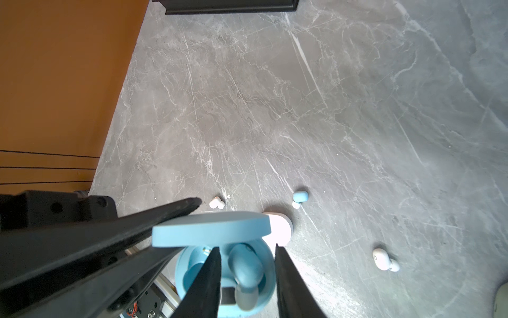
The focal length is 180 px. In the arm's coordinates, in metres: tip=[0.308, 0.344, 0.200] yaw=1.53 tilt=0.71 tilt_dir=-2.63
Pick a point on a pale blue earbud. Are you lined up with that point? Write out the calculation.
Pale blue earbud: at (246, 268)
Spot straight below the gripper: (252, 254)
Gap right in the picture ~ -0.002 m
Gap up in the picture ~ -0.006 m
Picture right, in the arm's axes = (cos(yaw), sin(yaw)) = (cos(1.53), sin(1.53)) = (0.041, 0.999)
Picture up, in the arm's axes = (-sin(yaw), cos(yaw)) = (-0.999, 0.041)
Move = gap right * picture right + gap up * picture up = -0.002 * (0.041, 0.999) + (-0.006) * (-0.999, 0.041) = (0.006, -0.002) m
Target = tip + move = (0.308, 0.344) + (0.006, -0.002) = (0.314, 0.342) m
Distance to move = sqrt(0.006**2 + (-0.002)**2) = 0.006 m
Lined up (within 0.02 m)? 0.006 < 0.02, so yes
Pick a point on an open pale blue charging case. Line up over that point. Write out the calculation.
Open pale blue charging case: at (189, 272)
Spot straight below the gripper: (252, 254)
Gap right in the picture ~ -0.040 m
Gap up in the picture ~ -0.016 m
Picture right, in the arm's axes = (cos(yaw), sin(yaw)) = (cos(1.53), sin(1.53)) = (0.041, 0.999)
Picture up, in the arm's axes = (-sin(yaw), cos(yaw)) = (-0.999, 0.041)
Move = gap right * picture right + gap up * picture up = -0.040 * (0.041, 0.999) + (-0.016) * (-0.999, 0.041) = (0.014, -0.041) m
Target = tip + move = (0.308, 0.344) + (0.014, -0.041) = (0.322, 0.303) m
Distance to move = sqrt(0.014**2 + (-0.041)**2) = 0.043 m
Lined up to begin with (within 0.02 m)? 0.043 >= 0.02, so no
